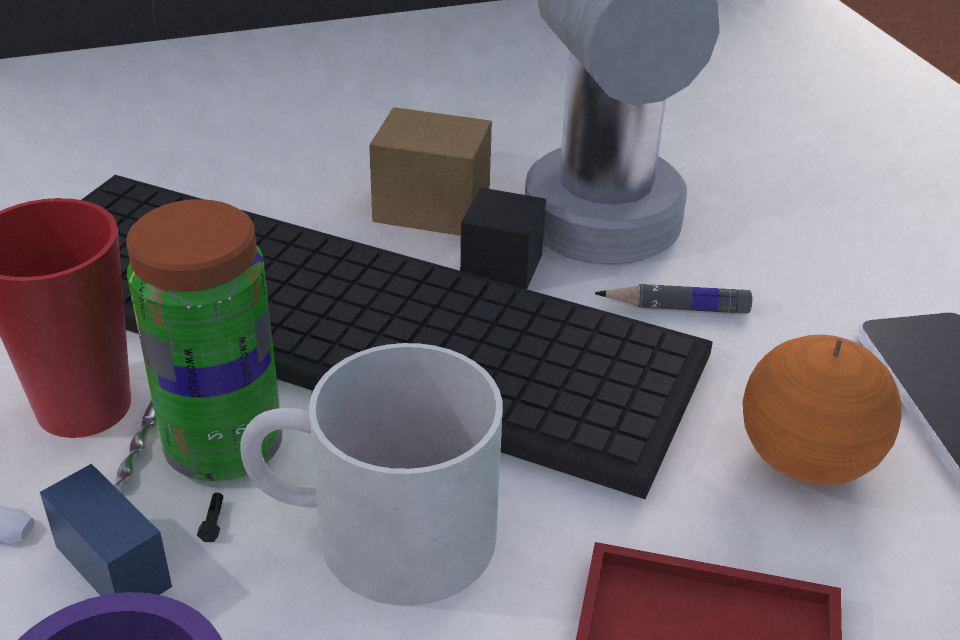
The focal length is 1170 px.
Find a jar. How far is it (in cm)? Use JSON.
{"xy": [203, 333], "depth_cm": 54.4}
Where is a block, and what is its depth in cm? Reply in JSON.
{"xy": [503, 236], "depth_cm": 72.7}
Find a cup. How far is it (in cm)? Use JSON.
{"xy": [65, 313], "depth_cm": 57.5}
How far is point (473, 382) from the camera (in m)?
0.558
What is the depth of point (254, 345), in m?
0.567
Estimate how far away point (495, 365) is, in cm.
66.4
